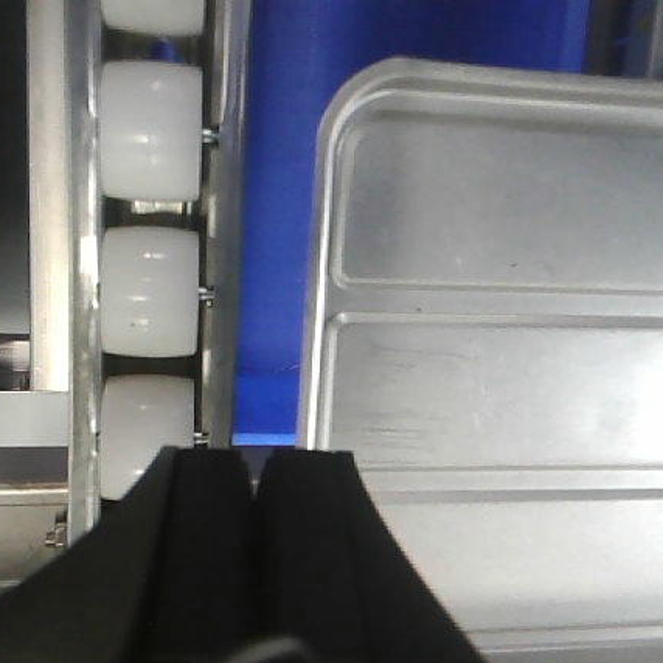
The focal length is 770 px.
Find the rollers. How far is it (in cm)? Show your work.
Pixel: (148, 295)
Edge pixels: (149, 227), (149, 357)
Size in the image = 357 − 227 = 130 px
Physical size ≈ 3.1 cm
Depth = focal length × physical size ÷ size in the image = 770 × 3.1 ÷ 130 = 18.4 cm
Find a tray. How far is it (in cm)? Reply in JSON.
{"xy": [539, 390], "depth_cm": 18.1}
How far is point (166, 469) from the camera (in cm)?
10.8
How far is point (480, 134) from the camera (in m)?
0.16
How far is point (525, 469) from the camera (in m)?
0.18
